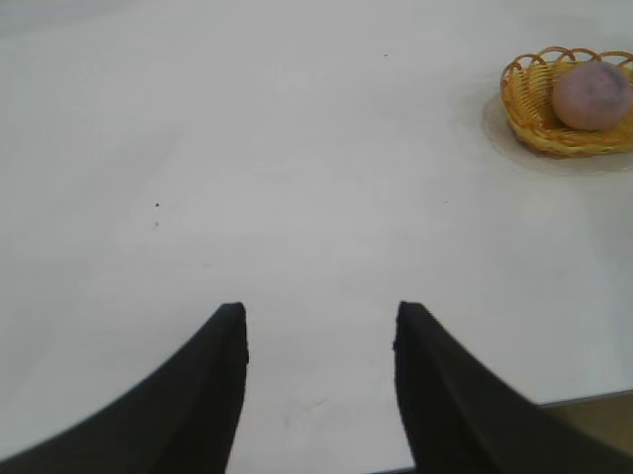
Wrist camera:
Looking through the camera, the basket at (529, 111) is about 0.466 m away.
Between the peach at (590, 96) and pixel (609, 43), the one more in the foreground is the peach at (590, 96).
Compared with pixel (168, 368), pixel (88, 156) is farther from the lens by 0.349 m.
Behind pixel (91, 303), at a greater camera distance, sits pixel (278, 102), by 0.125 m.
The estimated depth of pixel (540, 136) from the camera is 0.441 m.
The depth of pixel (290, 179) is 0.434 m.
